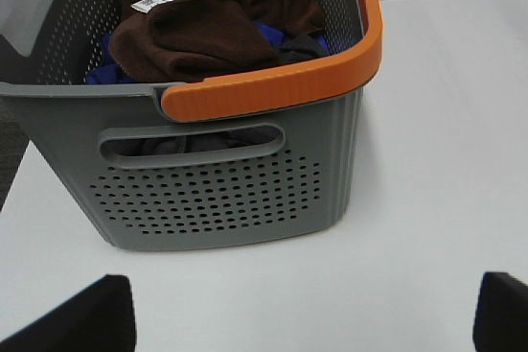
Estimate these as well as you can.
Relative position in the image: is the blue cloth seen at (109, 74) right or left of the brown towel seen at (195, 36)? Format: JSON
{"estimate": "left"}
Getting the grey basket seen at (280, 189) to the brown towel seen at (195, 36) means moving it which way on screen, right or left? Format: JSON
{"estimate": "left"}
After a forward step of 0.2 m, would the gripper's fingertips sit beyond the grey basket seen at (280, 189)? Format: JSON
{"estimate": false}
